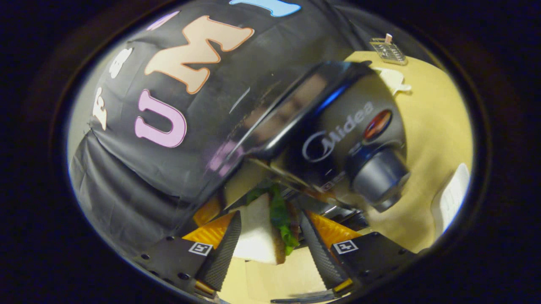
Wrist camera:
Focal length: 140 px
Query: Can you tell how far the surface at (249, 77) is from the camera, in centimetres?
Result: Approx. 42.4 centimetres.
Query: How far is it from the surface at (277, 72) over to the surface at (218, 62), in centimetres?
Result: Approx. 22.7 centimetres.
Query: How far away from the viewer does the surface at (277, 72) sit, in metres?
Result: Approx. 0.425 metres.
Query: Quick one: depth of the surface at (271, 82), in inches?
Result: Approx. 17.8 inches.
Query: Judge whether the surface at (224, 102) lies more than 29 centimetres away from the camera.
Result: Yep.
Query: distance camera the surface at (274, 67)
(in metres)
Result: Approx. 0.407 metres.
